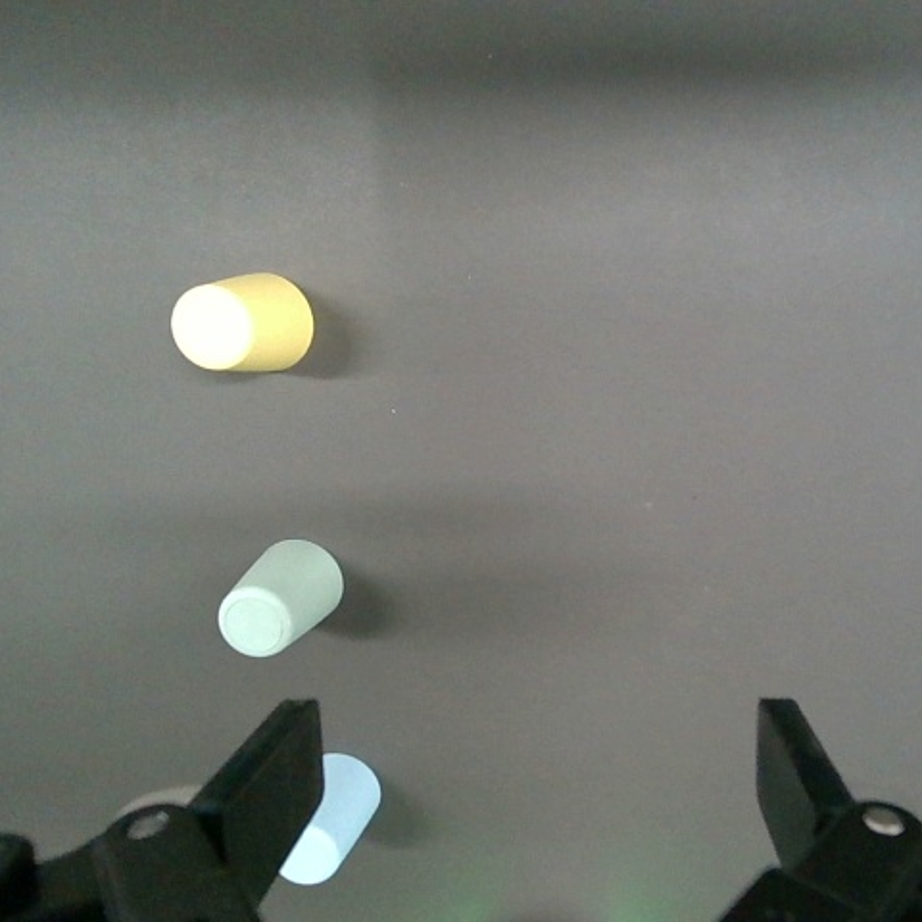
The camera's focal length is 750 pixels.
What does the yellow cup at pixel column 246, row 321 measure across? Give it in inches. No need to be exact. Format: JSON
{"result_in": 3}
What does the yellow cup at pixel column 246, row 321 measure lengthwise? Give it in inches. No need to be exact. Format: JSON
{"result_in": 4}
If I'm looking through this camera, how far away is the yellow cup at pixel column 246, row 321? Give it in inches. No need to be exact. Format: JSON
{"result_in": 20}
